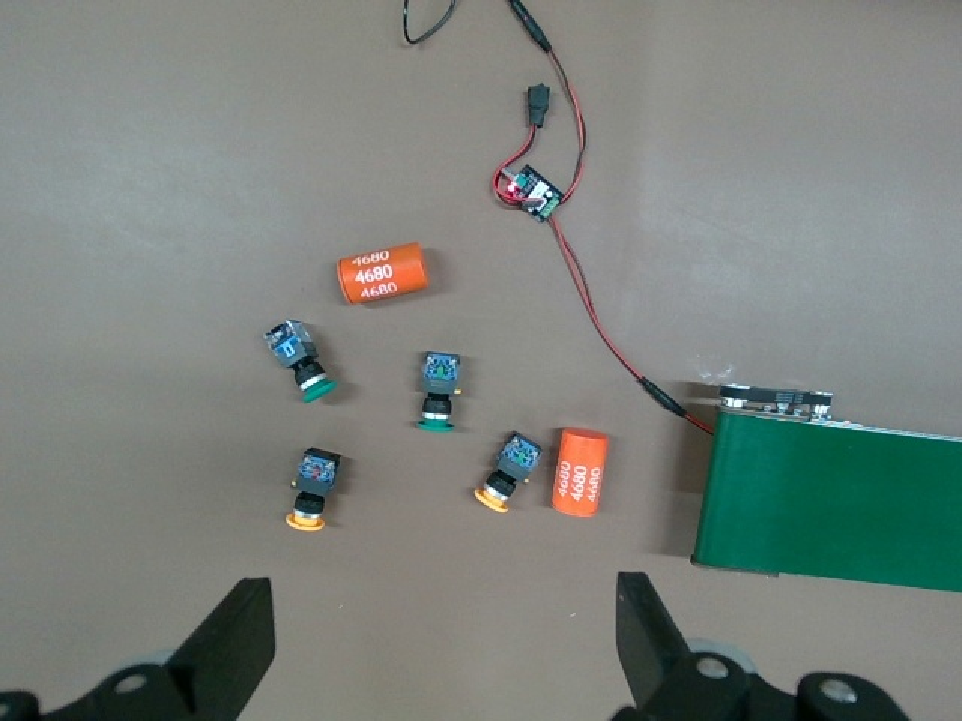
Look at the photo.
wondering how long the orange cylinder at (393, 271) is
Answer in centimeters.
8.3 cm
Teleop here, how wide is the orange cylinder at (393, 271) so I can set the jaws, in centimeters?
4.4 cm
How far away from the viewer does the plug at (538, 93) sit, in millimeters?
558 mm
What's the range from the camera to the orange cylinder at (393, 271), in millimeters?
550 mm
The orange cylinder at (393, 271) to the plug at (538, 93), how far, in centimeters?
22.2 cm
